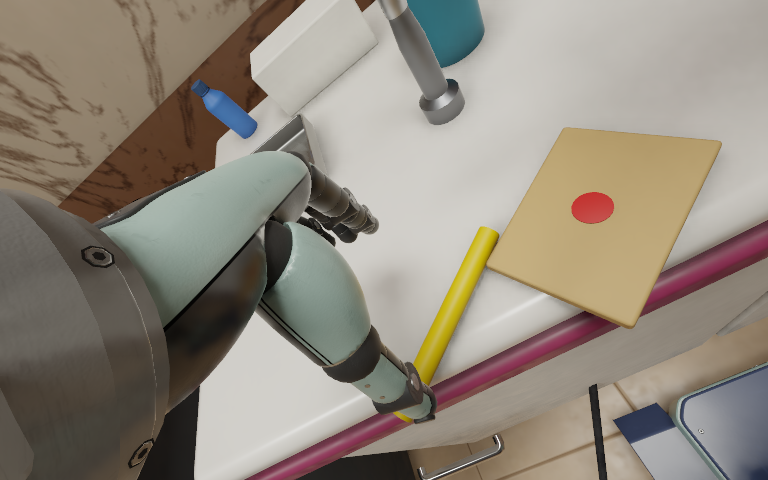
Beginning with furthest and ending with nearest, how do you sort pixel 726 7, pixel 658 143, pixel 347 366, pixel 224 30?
1. pixel 224 30
2. pixel 726 7
3. pixel 658 143
4. pixel 347 366

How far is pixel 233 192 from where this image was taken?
8.3cm

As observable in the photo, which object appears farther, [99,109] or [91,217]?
[91,217]

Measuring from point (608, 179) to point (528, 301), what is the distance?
0.350 ft

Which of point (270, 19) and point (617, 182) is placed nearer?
point (617, 182)

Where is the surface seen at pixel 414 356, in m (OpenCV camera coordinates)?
(0.025, 0.096, 0.263)

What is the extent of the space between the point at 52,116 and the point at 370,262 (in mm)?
1013

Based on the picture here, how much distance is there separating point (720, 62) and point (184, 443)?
2.549ft

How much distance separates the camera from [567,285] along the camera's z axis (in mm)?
217

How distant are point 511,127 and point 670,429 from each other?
797 millimetres

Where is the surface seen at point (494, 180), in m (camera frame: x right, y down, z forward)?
(0.103, -0.056, 0.299)

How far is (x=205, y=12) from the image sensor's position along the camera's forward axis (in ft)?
2.461

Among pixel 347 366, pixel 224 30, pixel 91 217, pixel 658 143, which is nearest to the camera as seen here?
pixel 347 366

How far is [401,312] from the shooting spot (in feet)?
0.944

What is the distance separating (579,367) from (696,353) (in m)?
0.662

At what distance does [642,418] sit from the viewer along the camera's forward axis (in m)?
0.731

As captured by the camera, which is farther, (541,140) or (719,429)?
(719,429)

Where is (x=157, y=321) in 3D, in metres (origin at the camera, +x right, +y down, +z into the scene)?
(-0.038, 0.014, 0.053)

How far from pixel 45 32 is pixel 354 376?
1062 millimetres

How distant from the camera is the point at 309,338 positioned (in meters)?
0.094

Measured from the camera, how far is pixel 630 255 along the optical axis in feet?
0.676

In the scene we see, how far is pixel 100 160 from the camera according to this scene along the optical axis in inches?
36.26

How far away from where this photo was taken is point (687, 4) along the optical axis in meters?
0.277
